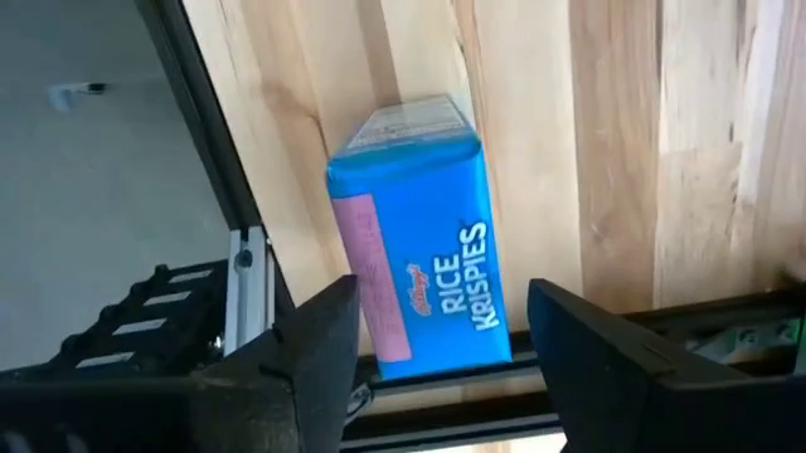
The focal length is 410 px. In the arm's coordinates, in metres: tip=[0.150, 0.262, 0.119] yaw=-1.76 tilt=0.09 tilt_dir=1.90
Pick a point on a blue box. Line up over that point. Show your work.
Blue box: at (416, 239)
Where the gripper would land: (452, 294)
Gap right in the image ≈ -0.009 m
Gap up in the image ≈ 0.016 m
Image right, in the arm's axes = (cos(yaw), sin(yaw)) = (cos(-1.76), sin(-1.76)) = (-0.188, -0.982)
Image up, in the arm's axes = (-sin(yaw), cos(yaw)) = (0.982, -0.188)
Move = gap right × image right + gap up × image up = -0.009 × (-0.188, -0.982) + 0.016 × (0.982, -0.188) = (0.017, 0.006) m
New position = tip + move = (0.150, 0.262) + (0.017, 0.006) = (0.167, 0.268) m
Length of the move = √(0.017² + 0.006²) = 0.018 m
Already lined up (within 0.02 m)? 0.018 < 0.02, so yes
